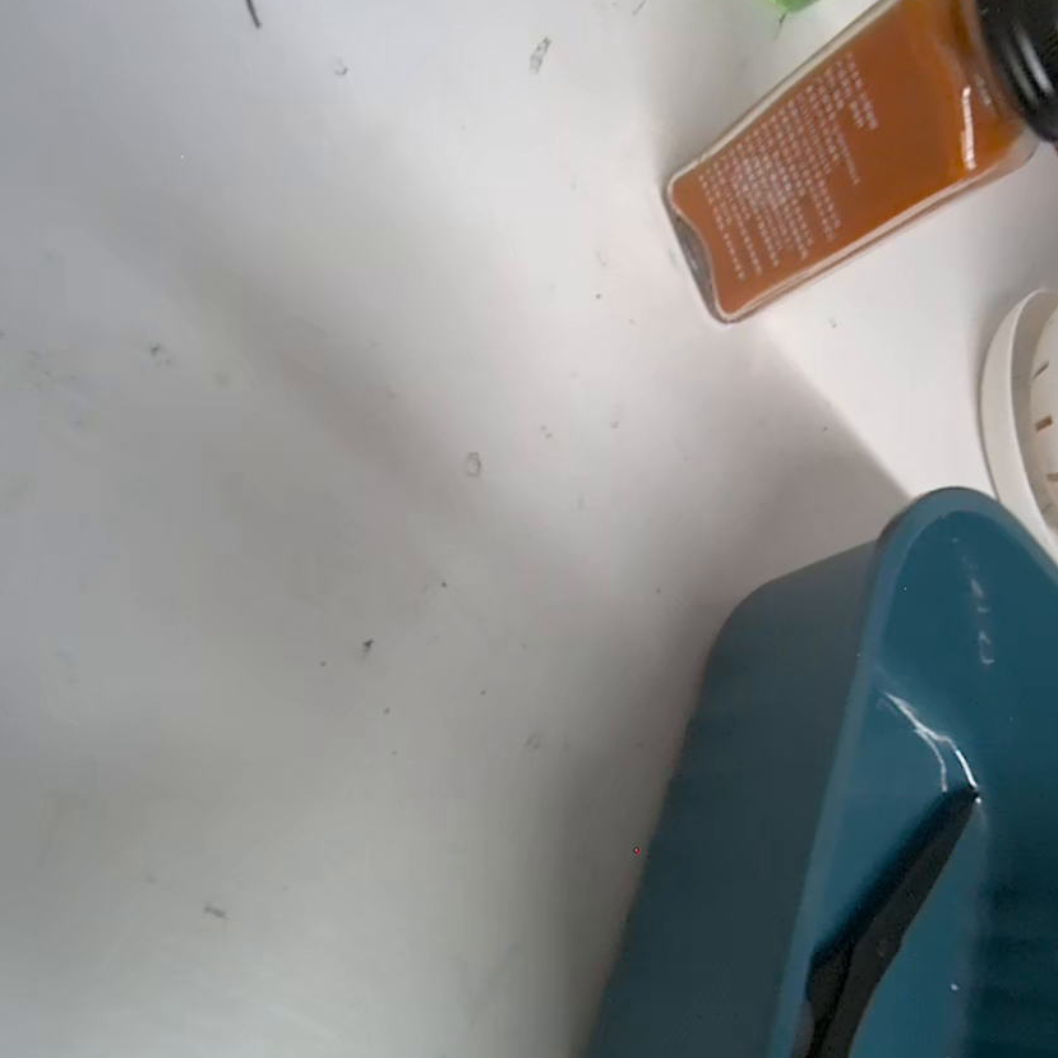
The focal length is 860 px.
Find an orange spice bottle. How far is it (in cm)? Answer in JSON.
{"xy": [978, 68], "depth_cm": 18.4}
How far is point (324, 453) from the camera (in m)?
0.173
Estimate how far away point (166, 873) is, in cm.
14.6
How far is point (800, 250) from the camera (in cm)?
22.5
